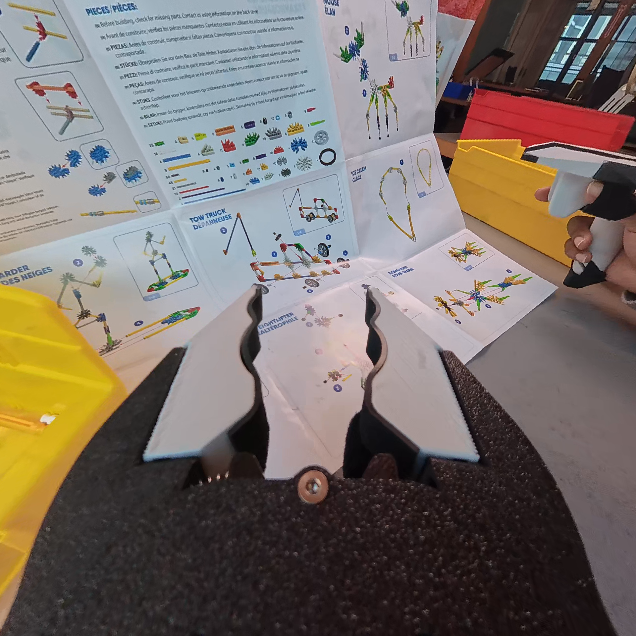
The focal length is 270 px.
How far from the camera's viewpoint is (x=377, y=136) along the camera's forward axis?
32.4 cm

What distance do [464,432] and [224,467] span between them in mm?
60

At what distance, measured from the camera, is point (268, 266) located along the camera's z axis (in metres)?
0.303

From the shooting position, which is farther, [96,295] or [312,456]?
[96,295]

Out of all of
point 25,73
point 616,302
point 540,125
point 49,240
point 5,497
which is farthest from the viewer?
point 540,125

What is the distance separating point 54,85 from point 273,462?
0.285m

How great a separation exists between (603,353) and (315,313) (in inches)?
11.85

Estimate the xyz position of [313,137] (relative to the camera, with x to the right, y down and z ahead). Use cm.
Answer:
(-0.5, -18.5, 27.3)

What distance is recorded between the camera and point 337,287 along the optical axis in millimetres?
303

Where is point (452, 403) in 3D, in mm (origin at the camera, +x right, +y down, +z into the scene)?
(37, 24, 74)

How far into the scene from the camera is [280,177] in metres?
0.275

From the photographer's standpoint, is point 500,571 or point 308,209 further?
point 308,209

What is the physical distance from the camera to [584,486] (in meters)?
0.181

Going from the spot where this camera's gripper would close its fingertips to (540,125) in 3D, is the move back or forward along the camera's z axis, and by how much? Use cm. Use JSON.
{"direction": "forward", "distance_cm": 39.6}

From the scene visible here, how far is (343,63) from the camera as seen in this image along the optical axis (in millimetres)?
269

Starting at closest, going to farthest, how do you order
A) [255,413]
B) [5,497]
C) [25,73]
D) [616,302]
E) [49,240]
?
[255,413]
[5,497]
[25,73]
[49,240]
[616,302]

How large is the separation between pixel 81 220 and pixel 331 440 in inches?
10.71

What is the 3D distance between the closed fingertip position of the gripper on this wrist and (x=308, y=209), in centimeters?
18.9

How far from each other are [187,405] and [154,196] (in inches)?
9.69

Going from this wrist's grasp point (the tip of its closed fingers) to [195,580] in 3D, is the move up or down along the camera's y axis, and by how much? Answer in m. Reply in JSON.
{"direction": "down", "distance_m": 0.055}

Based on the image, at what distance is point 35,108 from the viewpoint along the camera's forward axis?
176 mm

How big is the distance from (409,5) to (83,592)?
0.485m

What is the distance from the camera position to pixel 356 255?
0.349 meters

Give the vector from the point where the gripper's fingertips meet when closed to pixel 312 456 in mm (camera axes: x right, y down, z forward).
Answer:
(-3, 105, 21)

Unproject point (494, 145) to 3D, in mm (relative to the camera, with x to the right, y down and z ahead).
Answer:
(353, -344, 533)

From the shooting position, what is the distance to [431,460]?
0.061m

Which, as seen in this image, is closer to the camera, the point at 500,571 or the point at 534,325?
the point at 500,571
